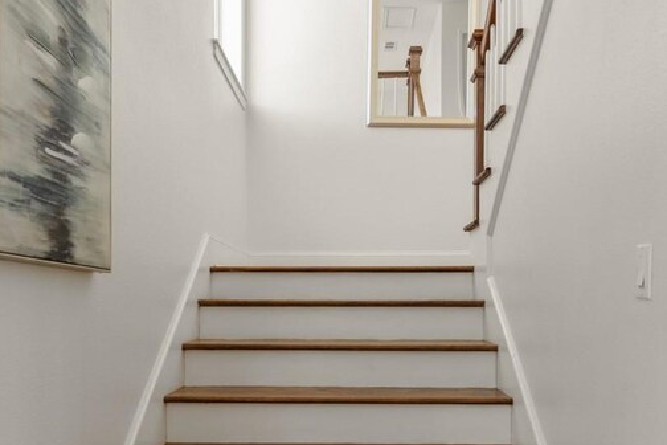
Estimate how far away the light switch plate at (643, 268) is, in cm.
136.0
